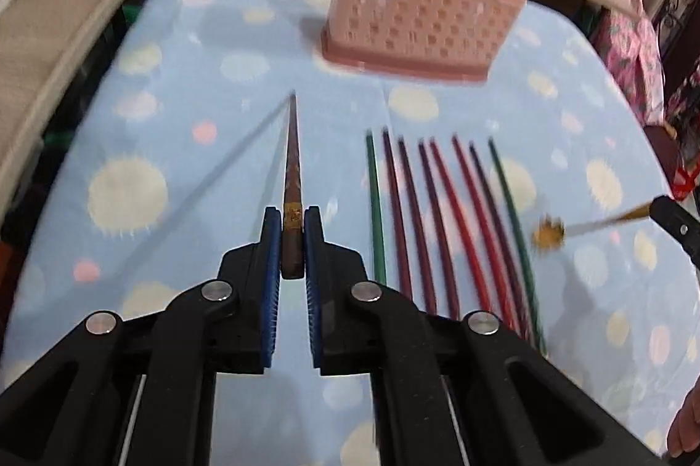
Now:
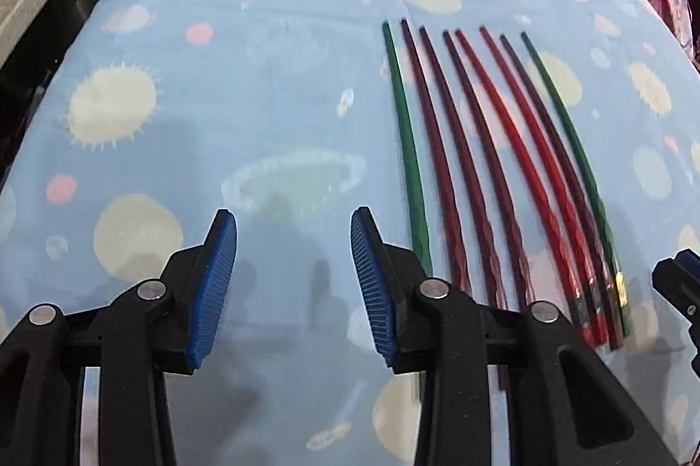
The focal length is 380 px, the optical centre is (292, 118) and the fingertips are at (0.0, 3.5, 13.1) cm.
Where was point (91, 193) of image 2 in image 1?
[113, 278]
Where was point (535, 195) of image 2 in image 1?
[480, 297]
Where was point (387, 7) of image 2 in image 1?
[372, 114]
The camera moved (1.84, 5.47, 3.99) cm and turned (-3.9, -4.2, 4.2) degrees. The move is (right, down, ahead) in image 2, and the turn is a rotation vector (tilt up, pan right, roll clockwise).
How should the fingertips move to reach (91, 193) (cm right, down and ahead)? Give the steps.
Match in image 1: (113, 278)
Lens distortion: noticeable, but triangulation still works here
With the camera's turn undone = (113, 278) rotated by (3.9, 4.2, -4.2) degrees = (161, 255)
Disparity in x = 161 - 91 = 70 px
Pixels from centre = 161 - 292 = -131 px
Depth = (focal length × move right - pixels from centre × move ahead) / disparity = (380 × 1.84 - (-131) × 3.99) / 70 = (699.2 - (-522.69)) / 70 = 1221.89 / 70 = 17.5 cm
Right of the camera ≈ -10.5 cm
Down from the camera ≈ 3.9 cm
Offset = (right, down, depth) - fingertips = (-10.5, 3.9, 17.5) - (0.0, 3.5, 13.1) = (-10.5, 0.4, 4.4) cm
Between the fingers? no
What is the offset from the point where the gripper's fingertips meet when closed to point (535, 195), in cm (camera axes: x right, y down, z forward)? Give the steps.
Match in image 1: (480, 297)
Lens distortion: too large to triangulate
Depth ≈ 18.3 cm
Right of the camera ≈ 14.0 cm
Down from the camera ≈ 4.5 cm
Offset = (right, down, depth) - fingertips = (14.0, 4.5, 18.3) - (0.0, 3.5, 13.1) = (14.0, 1.0, 5.2) cm
Between the fingers? no
